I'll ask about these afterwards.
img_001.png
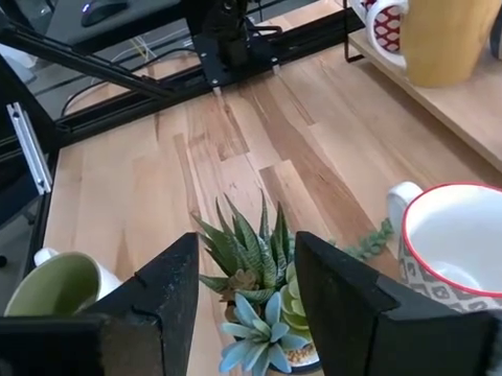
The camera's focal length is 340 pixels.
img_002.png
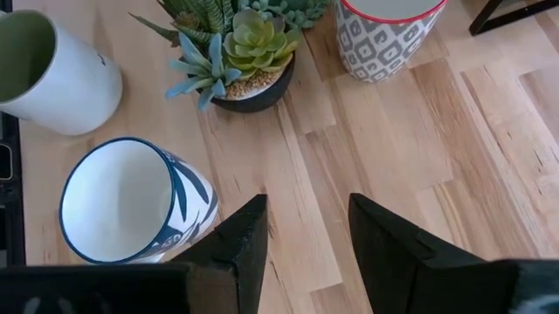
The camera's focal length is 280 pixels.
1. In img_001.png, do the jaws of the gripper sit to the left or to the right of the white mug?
left
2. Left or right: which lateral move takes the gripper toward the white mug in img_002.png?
left
